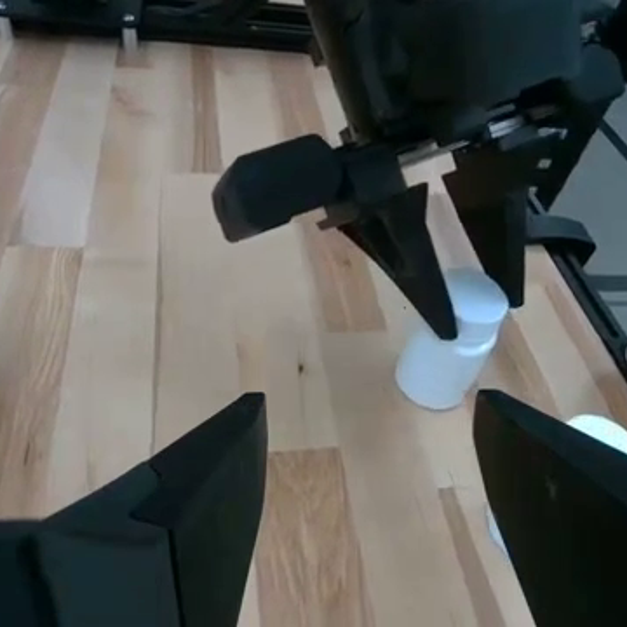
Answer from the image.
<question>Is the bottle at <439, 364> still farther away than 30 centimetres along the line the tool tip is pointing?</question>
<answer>no</answer>
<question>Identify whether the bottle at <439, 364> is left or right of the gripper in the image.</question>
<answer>right</answer>
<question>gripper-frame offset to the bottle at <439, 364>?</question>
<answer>4.5 centimetres to the right, 6.1 centimetres down, 15.9 centimetres forward</answer>
